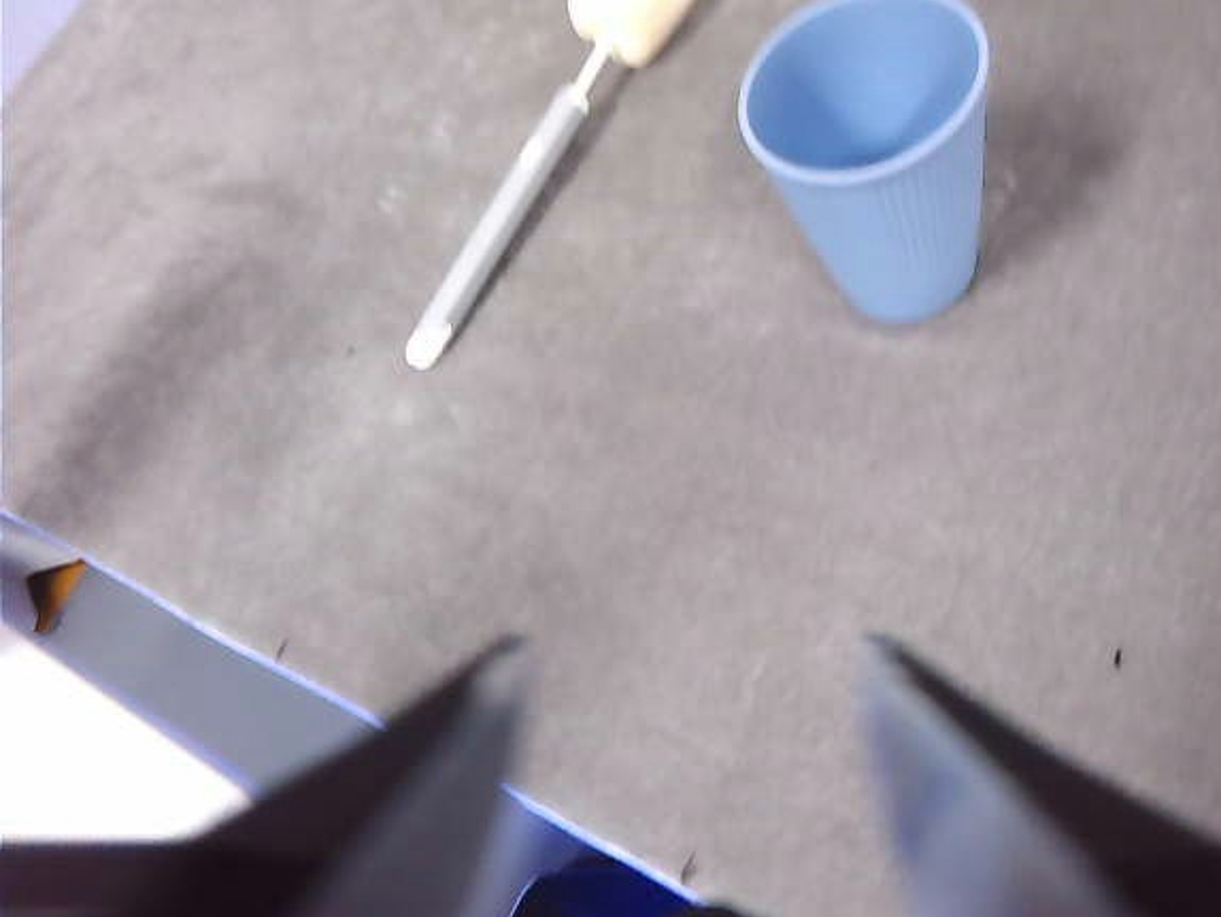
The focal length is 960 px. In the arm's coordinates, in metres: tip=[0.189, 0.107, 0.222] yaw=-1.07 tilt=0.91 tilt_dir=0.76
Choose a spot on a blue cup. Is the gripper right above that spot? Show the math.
Blue cup: pixel (862, 94)
Going straight down, the gripper lands at: (894, 858)
Offset right in the image ≈ 0.022 m (measured parallel to the ground, though from here the point appears left of the landing spot)
Offset up in the image ≈ 0.256 m
Image right, in the arm's axes = (cos(yaw), sin(yaw)) = (cos(-1.07), sin(-1.07)) = (0.480, -0.877)
Image up, in the arm's axes = (-sin(yaw), cos(yaw)) = (0.877, 0.480)
Move = offset right × image right + offset up × image up = 0.022 × (0.480, -0.877) + 0.256 × (0.877, 0.480) = (0.235, 0.104) m
Goal = tip + move = (0.189, 0.107) + (0.235, 0.104) = (0.424, 0.211) m
Distance to move = √(0.235² + 0.104²) = 0.257 m
Lined up (within 0.02 m)? 0.257 ≥ 0.02, so no
